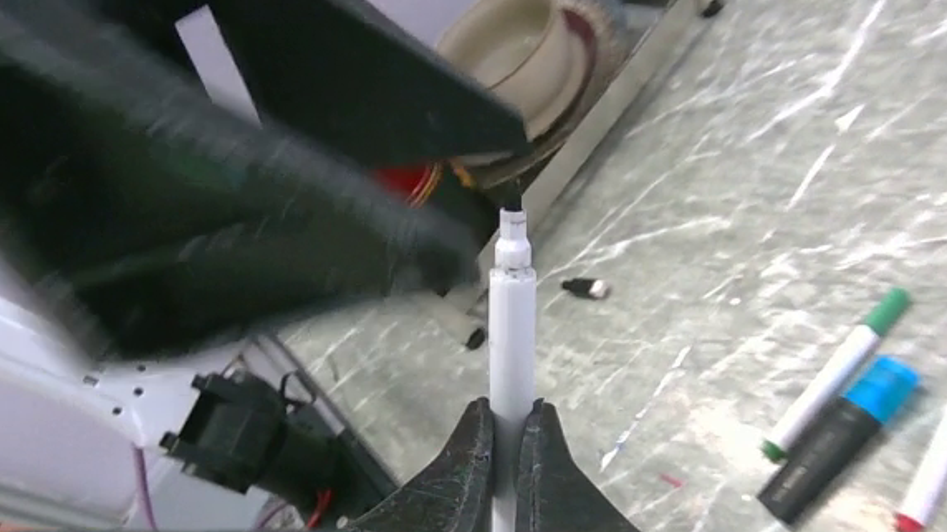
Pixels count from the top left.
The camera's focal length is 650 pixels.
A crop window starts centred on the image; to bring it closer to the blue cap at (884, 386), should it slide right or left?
right
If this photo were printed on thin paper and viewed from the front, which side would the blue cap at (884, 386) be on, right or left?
right
